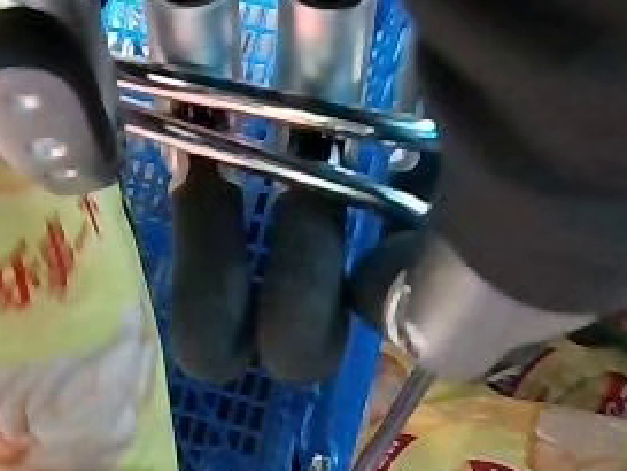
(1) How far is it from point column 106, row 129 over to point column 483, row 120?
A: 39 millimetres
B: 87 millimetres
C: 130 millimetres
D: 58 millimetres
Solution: D
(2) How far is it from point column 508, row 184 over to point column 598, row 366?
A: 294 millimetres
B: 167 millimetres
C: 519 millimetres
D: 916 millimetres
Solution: C
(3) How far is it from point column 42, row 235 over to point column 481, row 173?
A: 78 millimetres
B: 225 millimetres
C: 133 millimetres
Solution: C
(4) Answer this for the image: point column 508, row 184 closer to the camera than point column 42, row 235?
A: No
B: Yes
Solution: B
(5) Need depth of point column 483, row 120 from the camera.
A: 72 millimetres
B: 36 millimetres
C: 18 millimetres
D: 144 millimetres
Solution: A
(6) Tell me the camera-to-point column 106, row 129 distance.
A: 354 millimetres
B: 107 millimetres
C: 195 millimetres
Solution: B
